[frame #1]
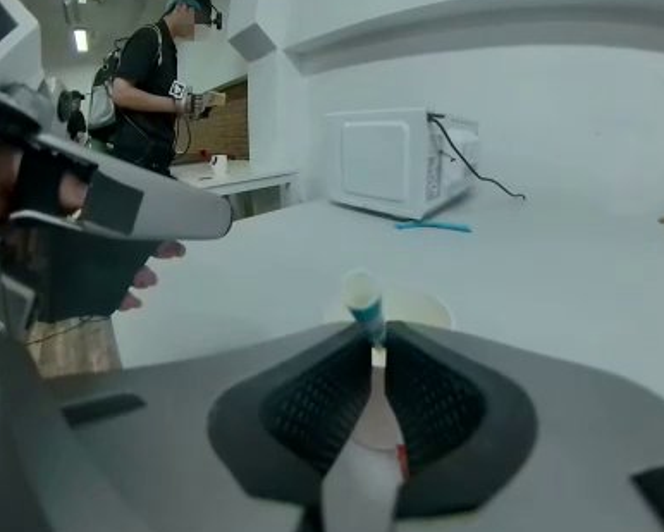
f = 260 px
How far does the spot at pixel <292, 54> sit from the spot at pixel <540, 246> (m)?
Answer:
Straight line: 1.641 metres.
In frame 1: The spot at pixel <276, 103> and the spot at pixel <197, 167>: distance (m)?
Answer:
Approximately 0.653 metres.
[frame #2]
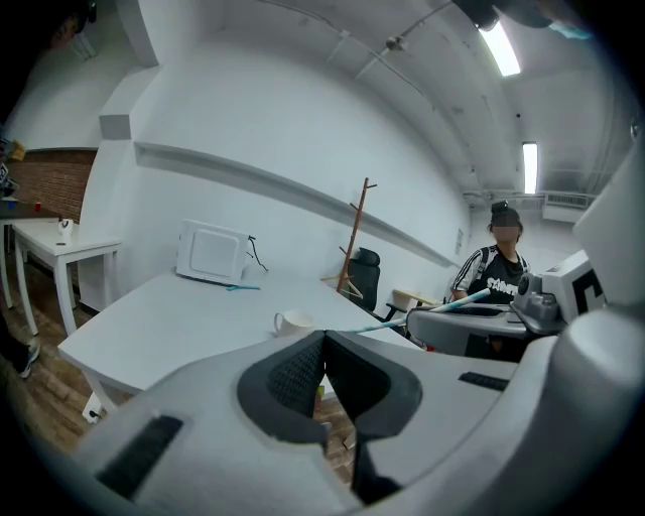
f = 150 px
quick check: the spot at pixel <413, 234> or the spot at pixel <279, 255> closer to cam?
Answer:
The spot at pixel <279, 255> sits closer.
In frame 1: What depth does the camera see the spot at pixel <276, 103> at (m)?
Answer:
Roughly 1.350 metres.
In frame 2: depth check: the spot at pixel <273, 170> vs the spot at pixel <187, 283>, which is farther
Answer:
Farther: the spot at pixel <273, 170>
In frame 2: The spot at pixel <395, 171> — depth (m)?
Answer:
About 1.567 metres from the camera.
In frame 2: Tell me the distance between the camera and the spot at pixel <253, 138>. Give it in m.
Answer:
Maybe 0.909 metres.
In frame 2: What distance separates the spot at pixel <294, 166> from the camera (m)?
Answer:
1.085 metres from the camera.
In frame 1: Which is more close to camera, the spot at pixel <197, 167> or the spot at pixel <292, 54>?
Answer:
That's the spot at pixel <292, 54>.
